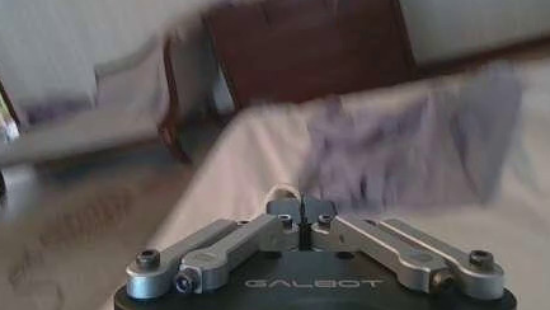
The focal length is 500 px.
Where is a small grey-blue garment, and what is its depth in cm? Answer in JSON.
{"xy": [428, 154], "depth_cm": 95.1}
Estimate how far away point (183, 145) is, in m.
3.510
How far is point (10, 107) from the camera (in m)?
4.208
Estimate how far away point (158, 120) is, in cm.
306.4
